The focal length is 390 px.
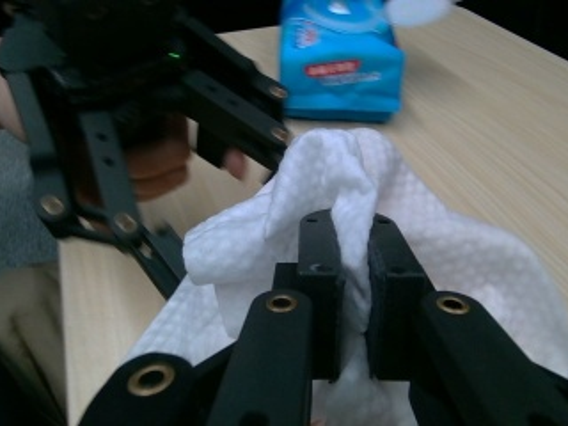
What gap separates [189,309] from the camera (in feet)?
0.34

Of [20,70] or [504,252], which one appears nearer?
[504,252]

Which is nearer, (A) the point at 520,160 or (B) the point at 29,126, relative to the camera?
(B) the point at 29,126

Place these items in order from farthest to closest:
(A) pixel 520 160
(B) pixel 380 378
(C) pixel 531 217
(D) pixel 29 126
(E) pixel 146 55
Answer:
(A) pixel 520 160
(C) pixel 531 217
(E) pixel 146 55
(D) pixel 29 126
(B) pixel 380 378

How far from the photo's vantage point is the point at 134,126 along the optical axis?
162 mm

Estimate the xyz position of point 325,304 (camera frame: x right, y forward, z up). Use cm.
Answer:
(0.8, 7.2, -1.7)

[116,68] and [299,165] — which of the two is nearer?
[299,165]

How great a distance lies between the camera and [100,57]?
5.88 inches

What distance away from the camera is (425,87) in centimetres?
41.9

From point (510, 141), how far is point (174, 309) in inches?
14.16

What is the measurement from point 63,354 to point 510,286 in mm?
316

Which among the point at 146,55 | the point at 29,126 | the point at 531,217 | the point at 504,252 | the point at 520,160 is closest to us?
the point at 504,252

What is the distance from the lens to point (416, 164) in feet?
1.07

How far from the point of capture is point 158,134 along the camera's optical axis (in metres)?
0.19

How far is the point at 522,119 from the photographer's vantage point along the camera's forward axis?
37.9 centimetres

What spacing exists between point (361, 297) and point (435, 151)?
0.29m

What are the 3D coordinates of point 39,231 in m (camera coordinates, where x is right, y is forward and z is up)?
(-0.691, 1.129, -0.053)

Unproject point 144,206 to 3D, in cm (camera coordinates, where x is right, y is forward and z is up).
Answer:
(-10.2, 28.8, 0.5)

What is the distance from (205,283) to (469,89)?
1.385 ft

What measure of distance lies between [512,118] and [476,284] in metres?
0.35

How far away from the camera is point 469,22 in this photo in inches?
22.18

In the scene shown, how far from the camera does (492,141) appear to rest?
1.155 feet

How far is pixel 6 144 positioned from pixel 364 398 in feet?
5.50
